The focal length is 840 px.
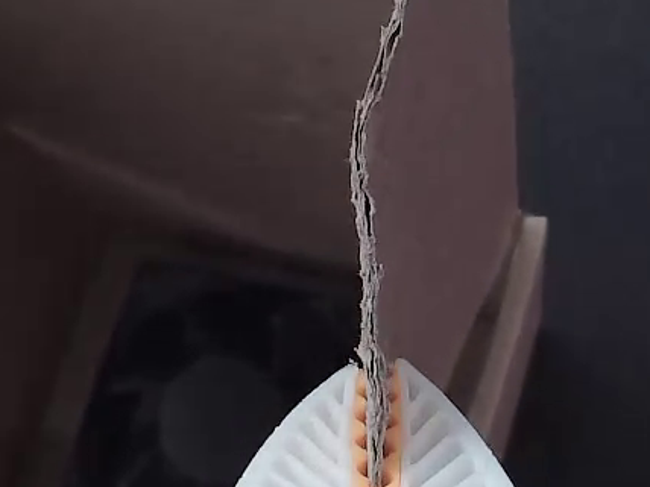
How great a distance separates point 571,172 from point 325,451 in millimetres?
197

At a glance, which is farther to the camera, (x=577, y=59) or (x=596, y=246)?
(x=577, y=59)

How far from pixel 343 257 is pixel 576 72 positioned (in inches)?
4.95

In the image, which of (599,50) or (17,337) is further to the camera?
(599,50)

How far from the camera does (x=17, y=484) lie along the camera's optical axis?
0.283 m

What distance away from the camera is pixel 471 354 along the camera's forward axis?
0.187 metres

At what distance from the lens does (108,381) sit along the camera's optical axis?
0.884 ft

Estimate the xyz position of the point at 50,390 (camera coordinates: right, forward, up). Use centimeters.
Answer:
(-10.5, 29.8, -5.6)

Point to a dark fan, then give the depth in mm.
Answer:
[196,424], 260 mm

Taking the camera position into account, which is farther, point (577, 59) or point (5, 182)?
point (577, 59)

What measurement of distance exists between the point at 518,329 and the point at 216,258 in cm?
12.9

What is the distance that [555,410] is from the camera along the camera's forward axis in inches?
10.23

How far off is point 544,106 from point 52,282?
0.195 m

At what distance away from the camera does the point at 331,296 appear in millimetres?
267

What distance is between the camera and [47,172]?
0.271 meters

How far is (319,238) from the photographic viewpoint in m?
0.259

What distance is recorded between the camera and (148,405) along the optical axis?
265mm

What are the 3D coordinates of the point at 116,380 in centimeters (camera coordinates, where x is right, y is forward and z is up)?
(-7.0, 26.9, -4.5)
